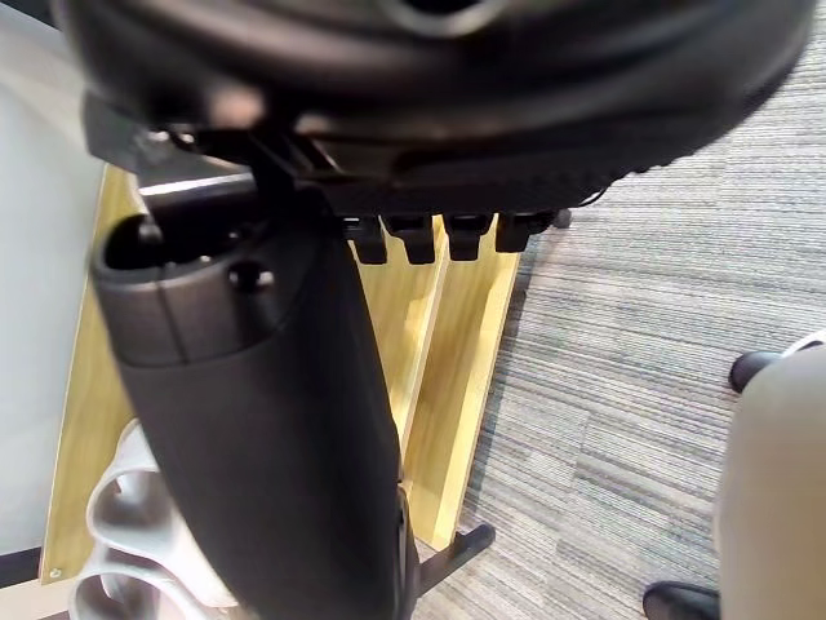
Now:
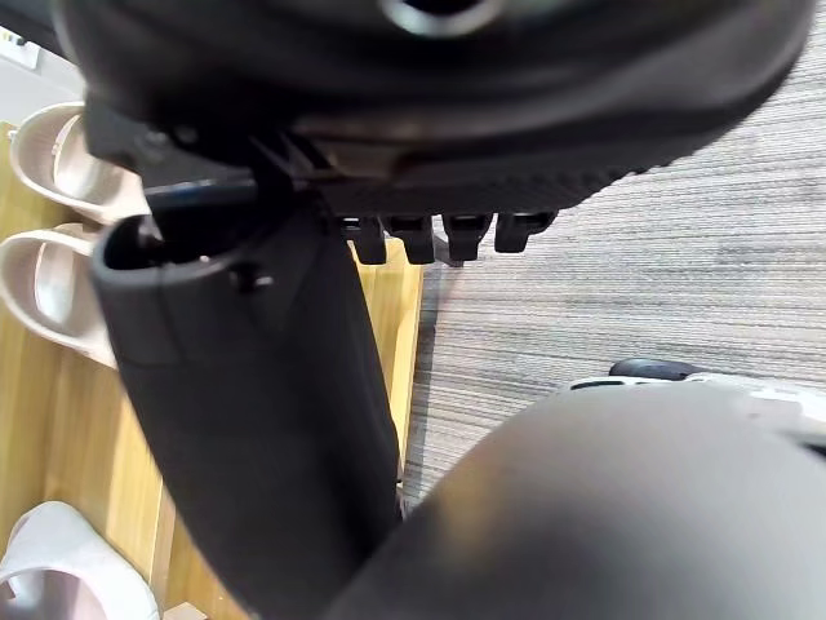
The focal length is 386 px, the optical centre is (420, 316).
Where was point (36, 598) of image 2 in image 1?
[142, 500]
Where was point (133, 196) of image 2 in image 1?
hidden
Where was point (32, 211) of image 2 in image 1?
hidden
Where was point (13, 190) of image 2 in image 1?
hidden
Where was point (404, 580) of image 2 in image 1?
out of view
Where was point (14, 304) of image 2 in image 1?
hidden
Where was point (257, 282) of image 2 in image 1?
on the gripper
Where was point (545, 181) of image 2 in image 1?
on the gripper
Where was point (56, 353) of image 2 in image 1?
hidden
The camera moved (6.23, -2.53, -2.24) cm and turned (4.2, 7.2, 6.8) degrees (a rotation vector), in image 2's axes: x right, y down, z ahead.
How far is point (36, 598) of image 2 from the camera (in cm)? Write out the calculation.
Same point in image 1: (142, 500)
Lens distortion: too large to triangulate
Depth ~ 28.7 cm
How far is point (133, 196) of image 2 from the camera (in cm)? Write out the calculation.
Same point in image 1: hidden, so can't triangulate
Depth ~ 28.2 cm
